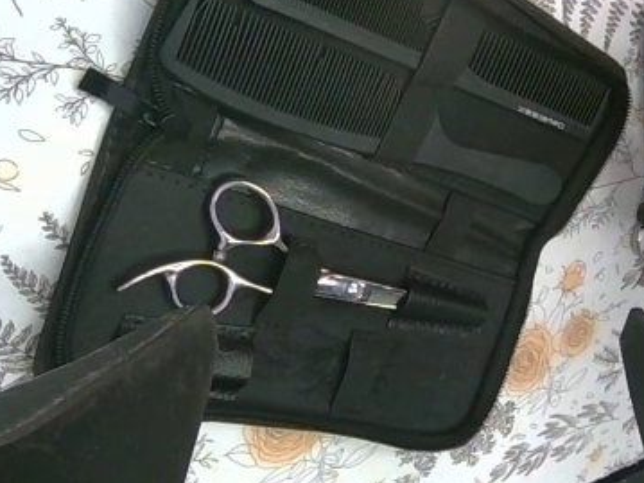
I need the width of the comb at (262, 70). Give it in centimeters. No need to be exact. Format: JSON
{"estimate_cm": 3}
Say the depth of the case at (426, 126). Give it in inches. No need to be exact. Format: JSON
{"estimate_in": 12}
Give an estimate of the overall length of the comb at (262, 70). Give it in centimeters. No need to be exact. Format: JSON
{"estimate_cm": 9}
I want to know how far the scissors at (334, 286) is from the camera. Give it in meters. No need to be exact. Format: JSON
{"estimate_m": 0.30}
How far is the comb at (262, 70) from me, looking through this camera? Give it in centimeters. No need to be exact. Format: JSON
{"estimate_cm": 26}
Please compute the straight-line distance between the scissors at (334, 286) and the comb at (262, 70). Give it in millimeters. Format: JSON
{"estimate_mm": 96}
